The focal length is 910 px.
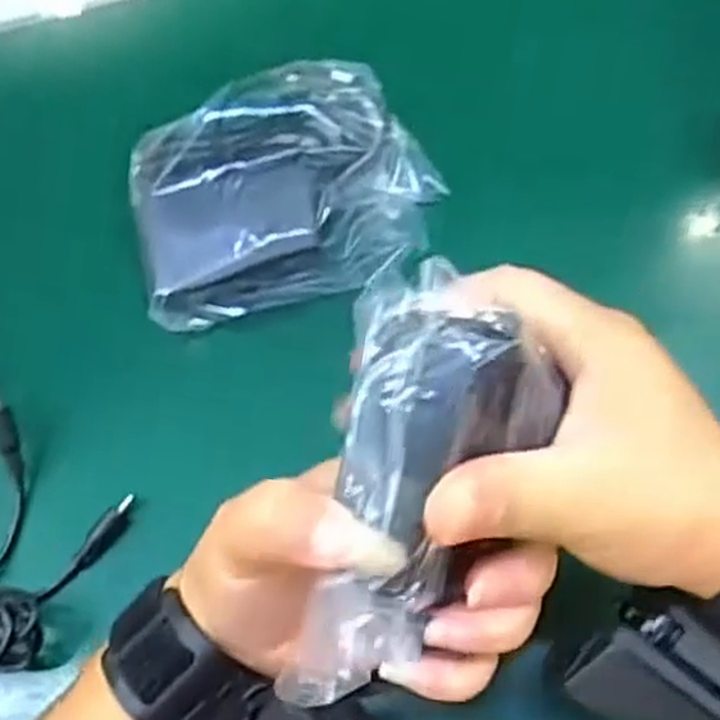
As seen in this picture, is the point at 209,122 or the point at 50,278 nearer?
the point at 209,122

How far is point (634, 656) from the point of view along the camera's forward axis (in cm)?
25.4

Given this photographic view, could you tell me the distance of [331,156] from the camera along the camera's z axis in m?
0.377

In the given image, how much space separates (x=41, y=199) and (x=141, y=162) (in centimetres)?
10.0

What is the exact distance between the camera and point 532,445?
0.763 ft

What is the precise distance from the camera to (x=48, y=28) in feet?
1.546

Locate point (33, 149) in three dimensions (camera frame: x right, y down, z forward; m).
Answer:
(-0.151, -0.094, 0.472)

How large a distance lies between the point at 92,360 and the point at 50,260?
2.05 inches

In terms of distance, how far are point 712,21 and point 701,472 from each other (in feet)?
0.925

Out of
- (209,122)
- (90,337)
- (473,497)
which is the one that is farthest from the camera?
(90,337)

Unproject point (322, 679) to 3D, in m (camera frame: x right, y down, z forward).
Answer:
(-0.010, 0.086, 0.235)

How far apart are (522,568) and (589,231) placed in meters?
0.264

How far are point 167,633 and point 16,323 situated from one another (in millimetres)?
211

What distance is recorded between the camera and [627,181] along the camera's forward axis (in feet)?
1.509

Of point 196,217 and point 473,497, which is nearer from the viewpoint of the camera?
point 473,497

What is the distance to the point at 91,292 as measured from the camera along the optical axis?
1.492 feet

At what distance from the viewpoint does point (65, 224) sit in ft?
1.527

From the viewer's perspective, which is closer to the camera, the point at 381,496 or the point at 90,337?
the point at 381,496

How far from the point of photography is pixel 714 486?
23.9 centimetres

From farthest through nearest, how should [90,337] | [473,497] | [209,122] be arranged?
1. [90,337]
2. [209,122]
3. [473,497]

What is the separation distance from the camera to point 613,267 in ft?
1.506

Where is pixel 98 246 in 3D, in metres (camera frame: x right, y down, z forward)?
(-0.123, -0.050, 0.466)

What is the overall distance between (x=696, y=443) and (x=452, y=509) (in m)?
0.079
